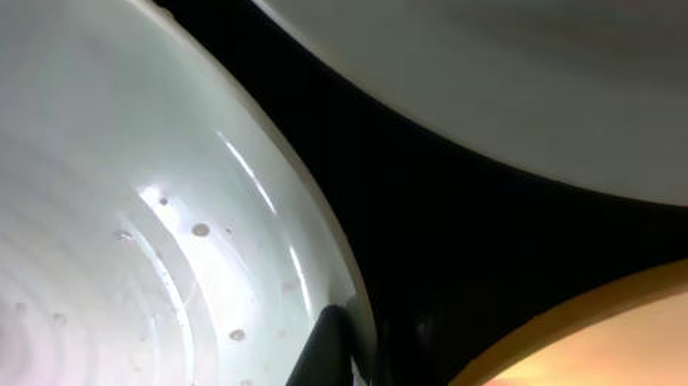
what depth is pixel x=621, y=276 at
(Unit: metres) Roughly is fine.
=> 0.09 m
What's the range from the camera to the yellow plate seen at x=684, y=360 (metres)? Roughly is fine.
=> 0.09 m
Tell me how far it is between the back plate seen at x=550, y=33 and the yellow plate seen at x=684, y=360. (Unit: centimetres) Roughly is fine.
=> 7 cm
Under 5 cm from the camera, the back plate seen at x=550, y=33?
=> Nope
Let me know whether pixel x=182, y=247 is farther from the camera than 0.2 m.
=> Nope
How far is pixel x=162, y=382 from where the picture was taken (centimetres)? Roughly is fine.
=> 11 cm
